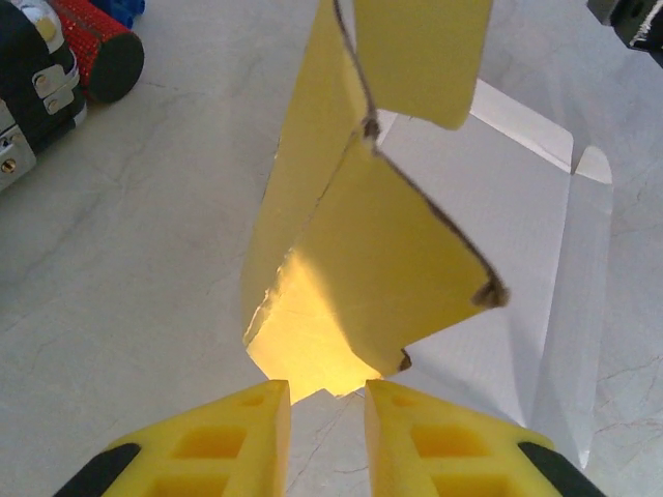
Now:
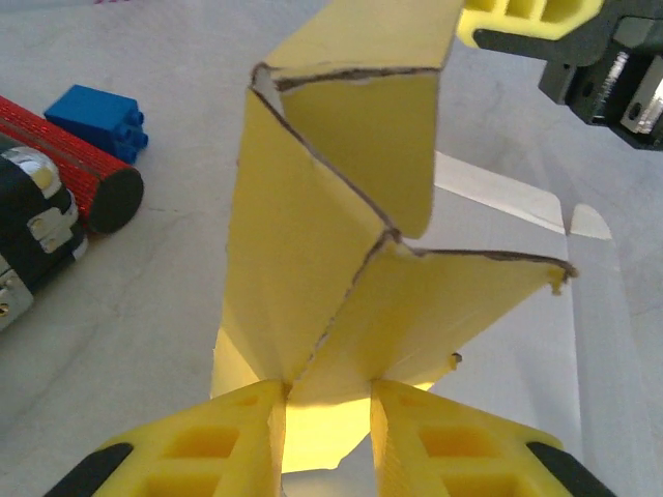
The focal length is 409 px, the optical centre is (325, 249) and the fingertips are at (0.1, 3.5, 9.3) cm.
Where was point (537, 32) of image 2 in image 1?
out of view
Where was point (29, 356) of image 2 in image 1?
[35, 216]
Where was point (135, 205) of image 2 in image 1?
[134, 76]
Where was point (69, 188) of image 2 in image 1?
[71, 47]
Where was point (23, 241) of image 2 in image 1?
[27, 97]
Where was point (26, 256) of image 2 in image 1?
[29, 113]
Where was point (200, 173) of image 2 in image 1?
[200, 51]
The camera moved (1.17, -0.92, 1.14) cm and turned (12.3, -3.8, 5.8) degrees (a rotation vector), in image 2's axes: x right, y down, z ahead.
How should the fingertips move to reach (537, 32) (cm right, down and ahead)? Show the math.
In image 1: out of view, so can't triangulate
Depth by eye: about 12.6 cm
Right of the camera = (x - centre x) * depth / focal length = (537 - 325) * 12.6 / 409 = 6.5 cm
Down from the camera = (y - centre y) * depth / focal length = (32 - 249) * 12.6 / 409 = -6.7 cm
From the fingertips = (right, down, depth) - fingertips = (6.5, -6.7, 12.6) - (0.1, 3.5, 9.3) = (6.4, -10.2, 3.3) cm
Between the fingers? no
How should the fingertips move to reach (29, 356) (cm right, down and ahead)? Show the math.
In image 1: (35, 216)
Lens distortion: small
Corrected for the turn = (35, 216) rotated by (-12.3, 3.8, -5.8) degrees = (73, 331)
Parallax in x = 73 - 29 = 44 px
Pixels from centre = 73 - 325 = -252 px
Depth = (focal length * move right - pixels from centre * move ahead) / parallax = (409 * 1.17 - (-252) * 1.14) / 44 = (478.53 - (-287.28)) / 44 = 765.81 / 44 = 17.4 cm
Right of the camera: about -12.8 cm
Down from the camera: about 4.6 cm
From the fingertips = (right, down, depth) - fingertips = (-12.8, 4.6, 17.4) - (0.1, 3.5, 9.3) = (-12.9, 1.1, 8.1) cm
Between the fingers? no
